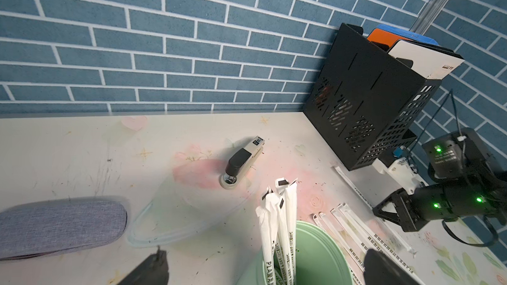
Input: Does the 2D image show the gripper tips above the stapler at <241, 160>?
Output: no
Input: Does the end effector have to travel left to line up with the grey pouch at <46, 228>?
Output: yes
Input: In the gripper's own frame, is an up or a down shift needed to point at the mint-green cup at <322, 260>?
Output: down
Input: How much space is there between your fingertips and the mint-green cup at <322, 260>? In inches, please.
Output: 7.7 inches
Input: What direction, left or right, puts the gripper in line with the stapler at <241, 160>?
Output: left
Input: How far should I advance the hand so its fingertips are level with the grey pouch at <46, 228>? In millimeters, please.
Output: 134 millimeters
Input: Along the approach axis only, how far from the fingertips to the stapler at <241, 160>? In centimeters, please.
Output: 29.6 centimeters
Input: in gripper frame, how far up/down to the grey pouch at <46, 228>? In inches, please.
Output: 5.4 inches down
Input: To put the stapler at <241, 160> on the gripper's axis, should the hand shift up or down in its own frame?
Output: down
